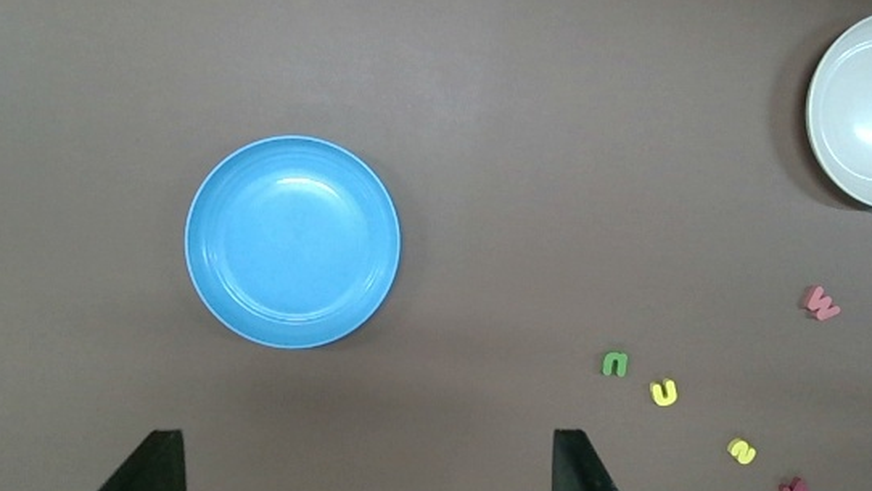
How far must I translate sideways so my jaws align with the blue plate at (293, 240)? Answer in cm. Left: 10.2 cm.
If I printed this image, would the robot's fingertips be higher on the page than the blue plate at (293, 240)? No.
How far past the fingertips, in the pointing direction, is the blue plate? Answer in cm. ~43.3 cm.
